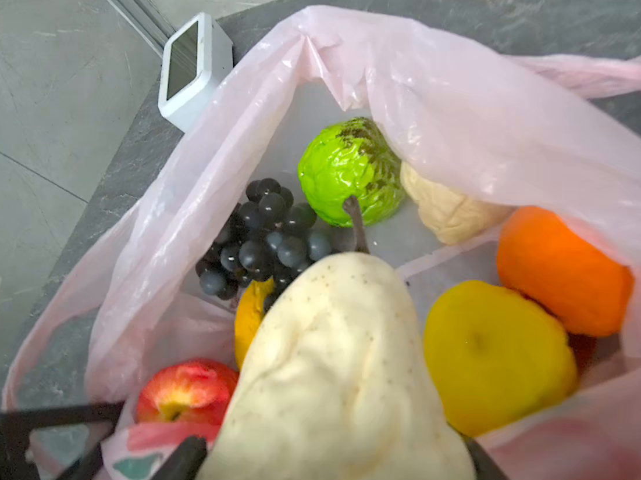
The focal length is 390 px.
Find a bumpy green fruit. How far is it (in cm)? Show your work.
Pixel: (349, 173)
Endpoints: (328, 126), (374, 223)
Span in the image = sqrt((374 - 328)^2 + (223 - 126)^2) = 107 px
True span: about 6.5 cm
Depth = focal length * true span / span in the image = 390 * 6.5 / 107 = 23.7 cm
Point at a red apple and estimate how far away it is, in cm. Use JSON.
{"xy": [184, 390], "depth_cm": 22.1}
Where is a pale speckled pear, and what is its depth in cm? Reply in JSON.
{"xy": [330, 368], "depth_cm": 7.7}
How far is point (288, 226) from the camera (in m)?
0.25
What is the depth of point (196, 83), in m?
0.41
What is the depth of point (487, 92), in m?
0.15
